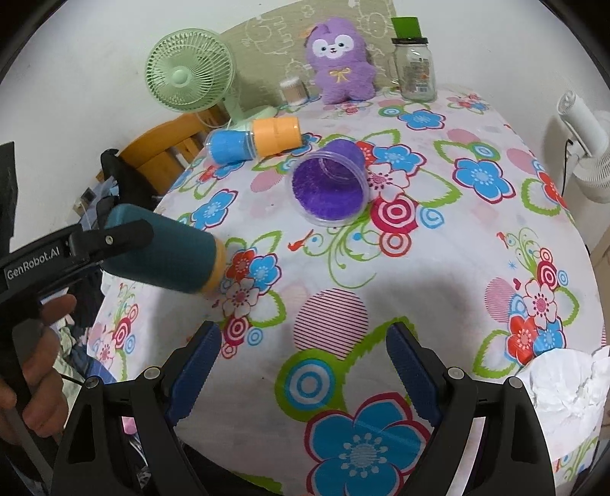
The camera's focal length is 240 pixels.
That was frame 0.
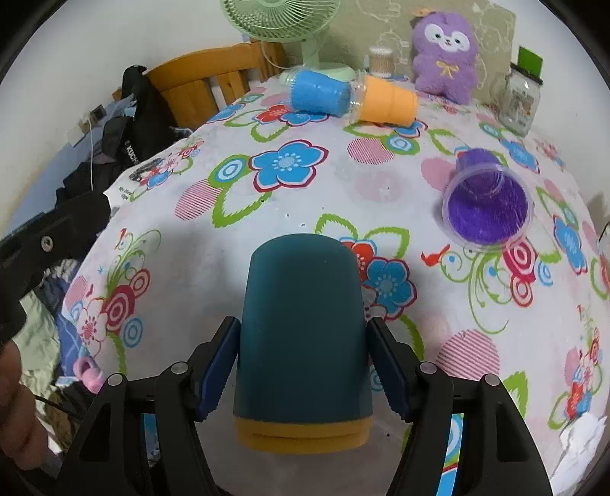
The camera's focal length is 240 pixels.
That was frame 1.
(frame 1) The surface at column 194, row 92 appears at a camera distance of 608 millimetres.
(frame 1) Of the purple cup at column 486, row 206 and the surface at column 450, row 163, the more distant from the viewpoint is the surface at column 450, row 163.
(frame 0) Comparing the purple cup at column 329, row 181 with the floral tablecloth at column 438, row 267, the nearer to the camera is the floral tablecloth.
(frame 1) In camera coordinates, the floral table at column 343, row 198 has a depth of 203 millimetres.
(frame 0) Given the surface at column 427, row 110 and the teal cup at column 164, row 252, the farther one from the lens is the surface at column 427, row 110.
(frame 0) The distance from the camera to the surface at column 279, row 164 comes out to 339 millimetres.
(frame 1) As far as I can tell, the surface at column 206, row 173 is 257 millimetres from the camera.
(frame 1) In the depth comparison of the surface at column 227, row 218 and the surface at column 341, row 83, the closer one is the surface at column 227, row 218.
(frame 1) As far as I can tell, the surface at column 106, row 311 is 177 millimetres from the camera.
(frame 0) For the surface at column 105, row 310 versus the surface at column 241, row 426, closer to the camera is the surface at column 241, row 426.
